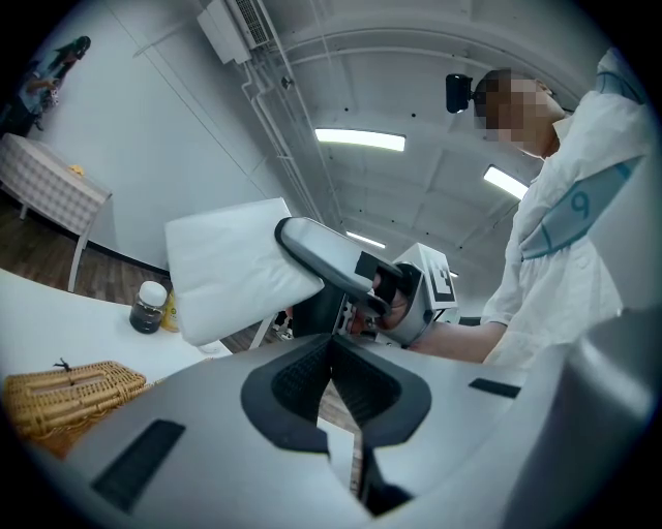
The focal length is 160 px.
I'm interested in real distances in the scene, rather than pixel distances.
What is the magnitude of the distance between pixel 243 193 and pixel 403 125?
2877 millimetres

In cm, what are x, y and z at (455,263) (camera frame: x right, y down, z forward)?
(415.5, 8.9, 442.0)

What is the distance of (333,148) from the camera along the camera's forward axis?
9.537 ft

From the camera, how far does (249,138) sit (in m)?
2.048

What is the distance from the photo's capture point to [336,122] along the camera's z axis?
2.220 meters

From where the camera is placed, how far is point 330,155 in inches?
123.62

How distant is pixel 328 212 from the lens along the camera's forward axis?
503.3 cm

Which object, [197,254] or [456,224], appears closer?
[197,254]

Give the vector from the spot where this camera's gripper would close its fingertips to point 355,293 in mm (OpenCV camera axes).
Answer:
(9, -30, 0)

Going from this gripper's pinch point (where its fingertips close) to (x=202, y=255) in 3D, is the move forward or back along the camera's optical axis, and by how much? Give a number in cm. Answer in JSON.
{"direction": "back", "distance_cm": 2.9}

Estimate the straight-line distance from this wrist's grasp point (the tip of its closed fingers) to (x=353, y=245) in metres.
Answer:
0.065

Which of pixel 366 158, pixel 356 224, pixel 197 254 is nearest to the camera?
pixel 197 254

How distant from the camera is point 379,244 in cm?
426.4

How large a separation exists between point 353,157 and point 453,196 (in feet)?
7.217

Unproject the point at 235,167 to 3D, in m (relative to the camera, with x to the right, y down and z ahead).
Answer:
(-1.561, -1.532, 2.102)

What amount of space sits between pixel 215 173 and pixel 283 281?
2796 millimetres

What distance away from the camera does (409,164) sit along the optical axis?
8.035 feet

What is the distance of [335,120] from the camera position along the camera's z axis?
218.3 cm

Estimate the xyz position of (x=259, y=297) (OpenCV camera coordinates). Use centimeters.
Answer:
(-4.4, 2.2, 9.0)

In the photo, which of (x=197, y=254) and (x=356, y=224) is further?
(x=356, y=224)

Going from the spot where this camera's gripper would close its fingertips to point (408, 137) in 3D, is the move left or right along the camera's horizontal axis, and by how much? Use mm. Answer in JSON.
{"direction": "right", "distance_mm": 1218}

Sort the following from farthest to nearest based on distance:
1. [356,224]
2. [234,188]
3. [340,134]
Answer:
1. [356,224]
2. [234,188]
3. [340,134]

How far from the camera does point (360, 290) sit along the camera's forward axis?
4.18 inches

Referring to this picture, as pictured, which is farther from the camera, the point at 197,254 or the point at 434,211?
the point at 434,211

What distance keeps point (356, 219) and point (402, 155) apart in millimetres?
2981

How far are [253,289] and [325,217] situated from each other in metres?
5.120

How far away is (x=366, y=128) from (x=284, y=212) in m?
3.046
